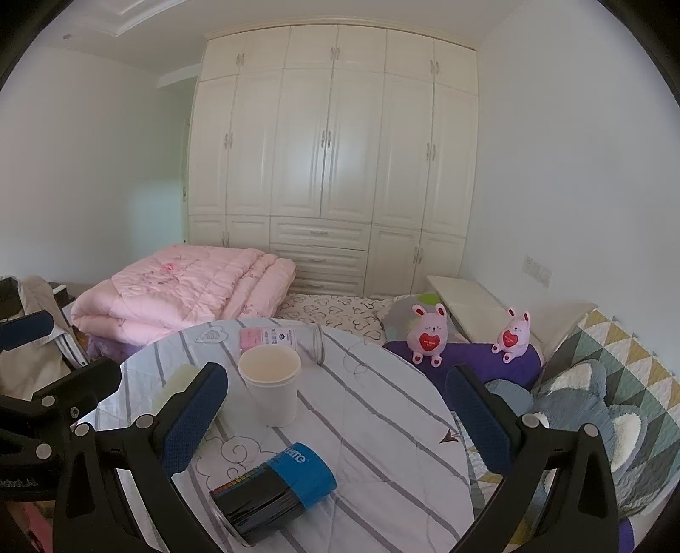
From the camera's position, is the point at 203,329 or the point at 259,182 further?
the point at 259,182

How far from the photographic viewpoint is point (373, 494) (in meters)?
0.21

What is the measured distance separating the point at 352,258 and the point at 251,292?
1.02 metres

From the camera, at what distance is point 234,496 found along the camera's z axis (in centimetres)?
15.4

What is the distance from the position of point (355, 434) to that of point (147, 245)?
325.6 cm

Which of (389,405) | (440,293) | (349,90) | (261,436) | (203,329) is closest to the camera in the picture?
(261,436)

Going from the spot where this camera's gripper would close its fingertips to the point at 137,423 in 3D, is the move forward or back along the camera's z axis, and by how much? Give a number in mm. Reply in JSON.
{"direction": "back", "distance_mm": 71}

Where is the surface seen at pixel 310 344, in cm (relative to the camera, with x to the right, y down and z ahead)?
(-3.8, 8.1, 40.0)

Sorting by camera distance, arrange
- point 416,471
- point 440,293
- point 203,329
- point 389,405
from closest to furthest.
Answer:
point 416,471 → point 389,405 → point 203,329 → point 440,293

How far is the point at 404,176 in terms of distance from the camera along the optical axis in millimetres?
1765

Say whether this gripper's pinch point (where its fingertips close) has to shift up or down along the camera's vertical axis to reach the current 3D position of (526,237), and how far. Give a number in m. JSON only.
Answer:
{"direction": "up", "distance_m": 0.330}

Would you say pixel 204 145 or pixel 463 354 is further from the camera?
pixel 204 145

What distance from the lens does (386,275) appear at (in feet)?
6.71

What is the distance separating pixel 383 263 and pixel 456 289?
0.66m

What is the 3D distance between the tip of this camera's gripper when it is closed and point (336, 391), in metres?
0.26

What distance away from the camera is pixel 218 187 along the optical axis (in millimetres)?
1864

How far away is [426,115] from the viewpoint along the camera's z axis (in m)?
1.57

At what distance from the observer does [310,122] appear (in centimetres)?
165.6

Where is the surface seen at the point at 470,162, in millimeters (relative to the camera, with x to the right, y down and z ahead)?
(1047, -1003, 1659)

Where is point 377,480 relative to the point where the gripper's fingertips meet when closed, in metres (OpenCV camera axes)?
(0.045, 0.169, 0.102)

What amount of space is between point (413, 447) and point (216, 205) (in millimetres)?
2158

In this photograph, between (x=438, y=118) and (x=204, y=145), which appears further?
(x=204, y=145)

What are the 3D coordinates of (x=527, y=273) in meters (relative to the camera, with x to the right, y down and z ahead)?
(1.000, -0.097, 1.098)

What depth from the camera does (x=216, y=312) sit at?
904 mm

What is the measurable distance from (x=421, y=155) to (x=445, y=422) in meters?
1.90

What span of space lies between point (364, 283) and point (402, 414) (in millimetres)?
1773

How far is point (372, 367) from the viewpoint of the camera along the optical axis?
423 mm
